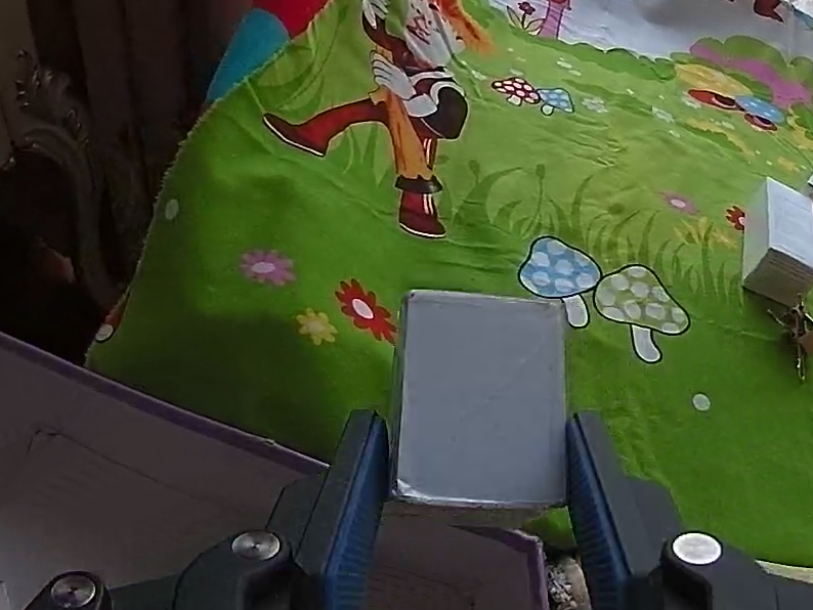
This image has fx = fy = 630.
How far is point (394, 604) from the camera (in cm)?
29.8
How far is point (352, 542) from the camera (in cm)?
8.1
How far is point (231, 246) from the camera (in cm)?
27.1
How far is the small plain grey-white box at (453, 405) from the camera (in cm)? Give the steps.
Physical size ≈ 3.3 cm
Edges: (393, 404), (565, 407)
Size in the image = √((565 - 393)² + (407 - 404)²) = 172 px
Depth = focal length · physical size / size in the image = 630 · 3.3 / 172 = 12.1 cm
